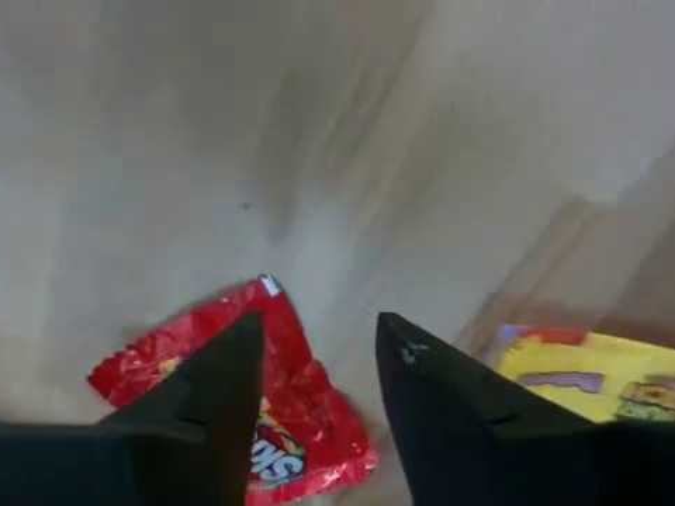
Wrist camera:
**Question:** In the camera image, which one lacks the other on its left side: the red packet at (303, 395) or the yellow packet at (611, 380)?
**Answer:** the red packet

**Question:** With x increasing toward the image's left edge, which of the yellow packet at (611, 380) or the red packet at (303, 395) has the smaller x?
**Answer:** the yellow packet

